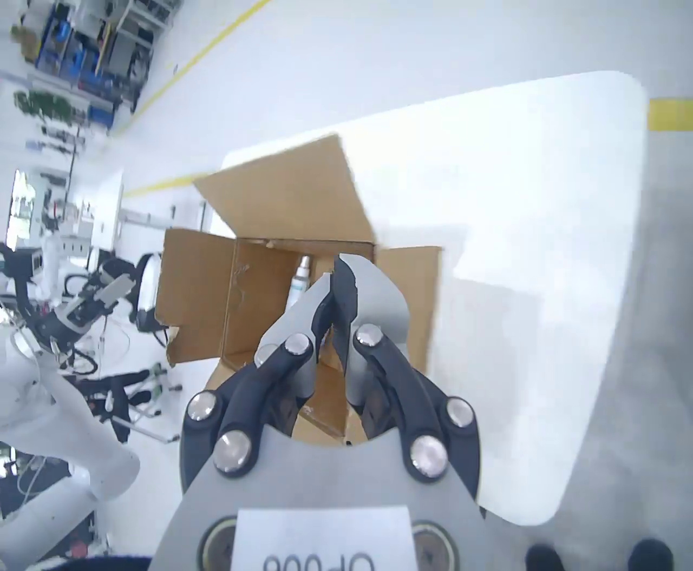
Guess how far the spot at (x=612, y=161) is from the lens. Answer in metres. 0.271
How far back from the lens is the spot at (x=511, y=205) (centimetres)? 33.9
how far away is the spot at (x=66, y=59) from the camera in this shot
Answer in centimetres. 351.1
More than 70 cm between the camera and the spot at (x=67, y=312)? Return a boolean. false
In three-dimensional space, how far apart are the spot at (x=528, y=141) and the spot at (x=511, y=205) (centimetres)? 8.7
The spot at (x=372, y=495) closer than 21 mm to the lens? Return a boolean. false
